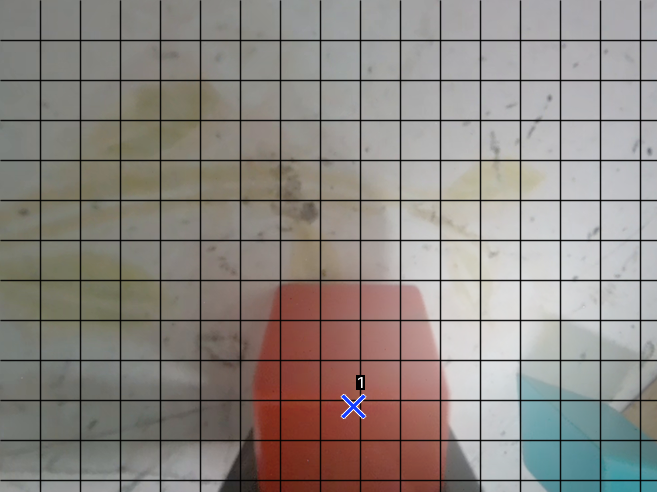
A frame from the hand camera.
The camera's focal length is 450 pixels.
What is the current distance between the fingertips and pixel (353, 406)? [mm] 35mm
